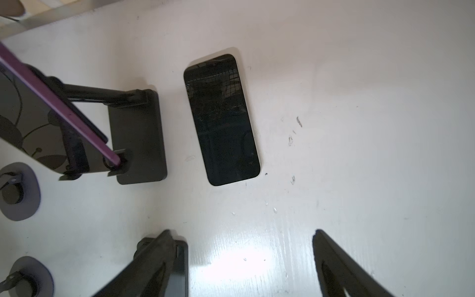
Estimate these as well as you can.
Question: Verify: width of the dark phone near (211,78) > 100 mm?
[A] No [B] Yes
Answer: A

Question: What depth does the camera see the dark phone near (211,78) at?
[A] 207 mm [B] 99 mm
Answer: A

